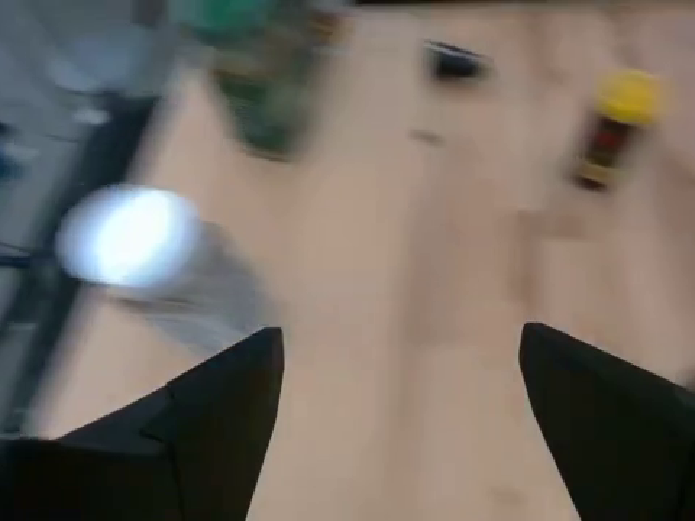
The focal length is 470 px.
Prompt: How much extra distance from the camera does point 465,196 have compared with point 264,139?
Response: ~16.1 cm

Prompt: Report the depth value at point 102,349.
Response: ~28.6 cm

Prompt: How far into the scene is point 579,446, counting from the camera?
Response: ~8.0 cm

Prompt: For point 191,135 and point 55,34, whose distance to the camera is larger?
Response: Point 55,34

Prompt: How far away from the viewer does point 204,155 sit?
Response: ~34.8 cm

Prompt: How far apart, point to point, are point 264,139 and point 579,446?
Response: ~27.7 cm

